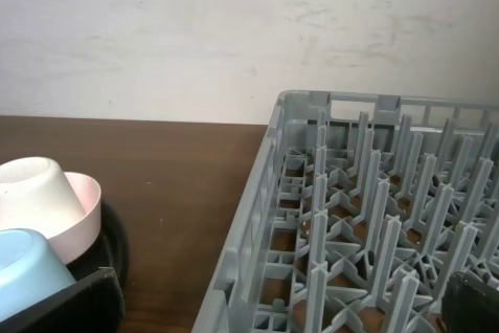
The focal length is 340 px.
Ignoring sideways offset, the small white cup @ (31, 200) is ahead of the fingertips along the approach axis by 0.18 meters.
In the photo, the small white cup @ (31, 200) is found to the left of the gripper.
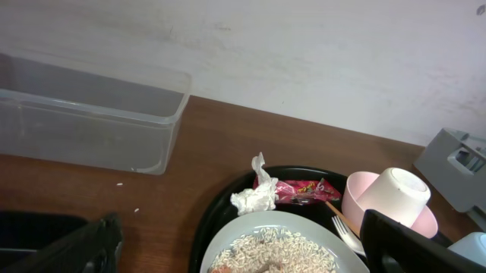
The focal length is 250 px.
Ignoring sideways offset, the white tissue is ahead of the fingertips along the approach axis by 0.19 meters.
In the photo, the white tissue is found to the right of the gripper.
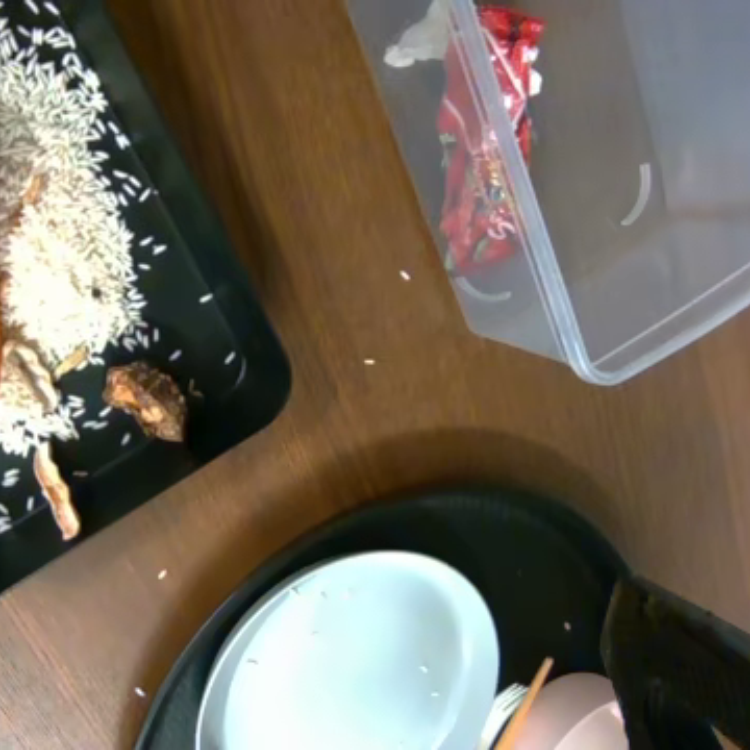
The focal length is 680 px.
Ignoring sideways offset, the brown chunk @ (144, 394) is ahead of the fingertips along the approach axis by 0.20 meters.
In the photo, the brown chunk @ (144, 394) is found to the left of the gripper.
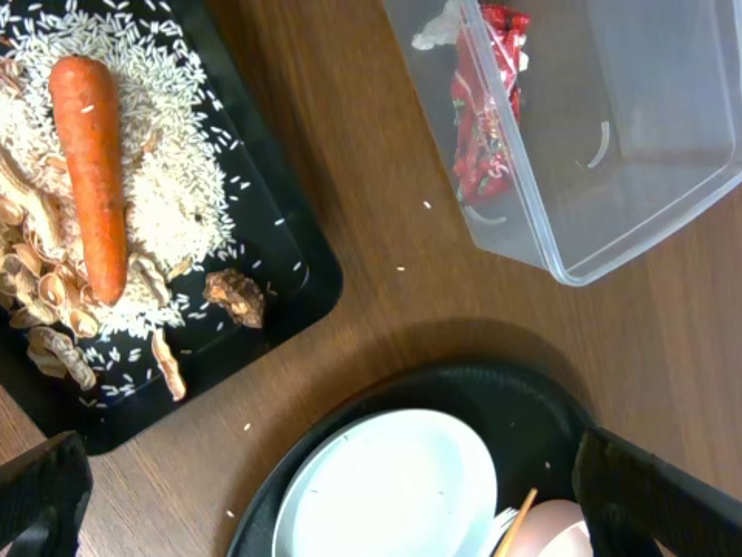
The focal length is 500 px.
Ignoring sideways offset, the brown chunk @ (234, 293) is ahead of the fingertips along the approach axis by 0.20 meters.
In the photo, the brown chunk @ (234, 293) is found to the left of the gripper.
